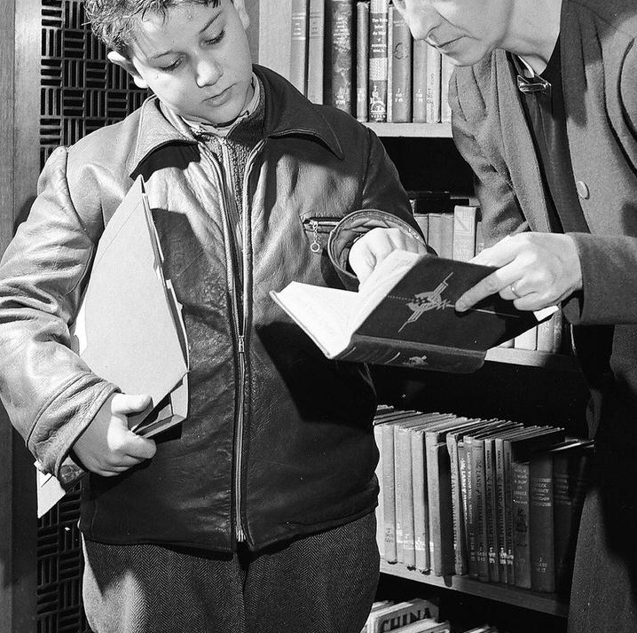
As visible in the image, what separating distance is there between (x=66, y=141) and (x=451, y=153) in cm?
87

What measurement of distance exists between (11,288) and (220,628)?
58 cm

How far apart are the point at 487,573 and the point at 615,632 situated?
34.0 inches

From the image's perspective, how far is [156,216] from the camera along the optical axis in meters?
1.95

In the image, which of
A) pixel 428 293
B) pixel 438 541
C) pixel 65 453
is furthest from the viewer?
pixel 438 541

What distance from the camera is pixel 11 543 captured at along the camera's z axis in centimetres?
255

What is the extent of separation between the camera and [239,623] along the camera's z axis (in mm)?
1973

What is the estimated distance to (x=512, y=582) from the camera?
2.56m

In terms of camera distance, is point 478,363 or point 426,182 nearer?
point 478,363

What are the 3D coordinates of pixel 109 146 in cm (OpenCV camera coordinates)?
(-31, -25, 201)

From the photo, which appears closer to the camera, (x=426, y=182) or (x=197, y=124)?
(x=197, y=124)

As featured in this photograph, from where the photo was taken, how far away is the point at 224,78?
1.89m

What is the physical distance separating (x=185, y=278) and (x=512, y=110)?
53 centimetres

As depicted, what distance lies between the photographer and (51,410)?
1.84 metres

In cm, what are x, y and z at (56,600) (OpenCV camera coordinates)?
(-51, 55, 264)

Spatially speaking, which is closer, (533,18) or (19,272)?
(533,18)

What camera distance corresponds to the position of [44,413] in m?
1.85

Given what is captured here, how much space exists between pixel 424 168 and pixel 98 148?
1.16 m

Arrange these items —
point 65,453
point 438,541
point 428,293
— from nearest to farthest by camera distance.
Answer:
1. point 428,293
2. point 65,453
3. point 438,541

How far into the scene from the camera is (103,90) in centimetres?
262

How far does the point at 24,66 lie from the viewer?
2.47 meters

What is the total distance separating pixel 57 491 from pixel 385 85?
3.56 ft

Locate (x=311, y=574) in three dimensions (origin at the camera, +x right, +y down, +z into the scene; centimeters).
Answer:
(-1, 38, 198)
